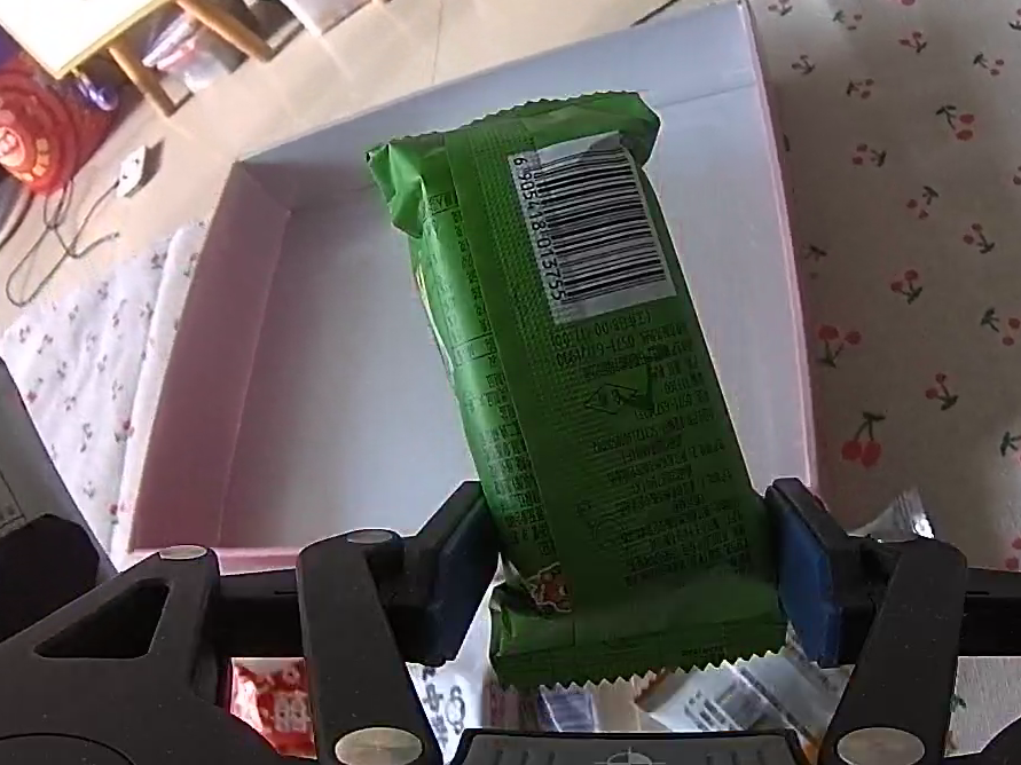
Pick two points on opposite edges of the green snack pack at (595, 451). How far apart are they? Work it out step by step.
Real size ≈ 8.8 cm
Opposite edges: (511, 108), (649, 670)
Size in the image = √((649 - 511)² + (670 - 108)²) = 579 px
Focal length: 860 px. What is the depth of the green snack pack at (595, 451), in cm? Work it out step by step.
Depth = focal length · real size / size in the image = 860 · 8.8 / 579 = 13.1 cm
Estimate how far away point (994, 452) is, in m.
0.234
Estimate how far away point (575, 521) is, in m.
0.118
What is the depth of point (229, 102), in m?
1.194
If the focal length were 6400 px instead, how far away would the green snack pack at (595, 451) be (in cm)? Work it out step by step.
Depth = focal length · real size / size in the image = 6400 · 8.8 / 579 = 97.3 cm
